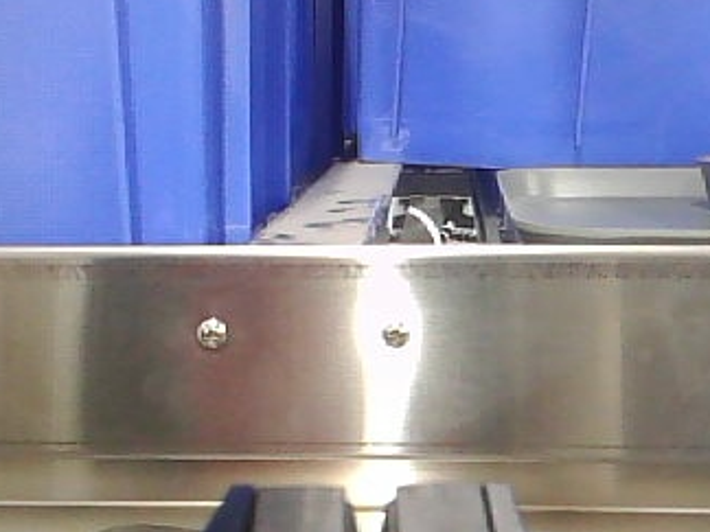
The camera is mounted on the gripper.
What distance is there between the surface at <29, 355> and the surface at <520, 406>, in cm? 15.1 cm.
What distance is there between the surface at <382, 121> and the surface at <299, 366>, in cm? 28.7 cm.
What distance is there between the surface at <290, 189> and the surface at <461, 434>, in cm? 18.7 cm.
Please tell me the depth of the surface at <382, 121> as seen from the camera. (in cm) 59.6 cm.
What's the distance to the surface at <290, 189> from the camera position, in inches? 19.1 in.
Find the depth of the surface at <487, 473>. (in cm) 32.9 cm.
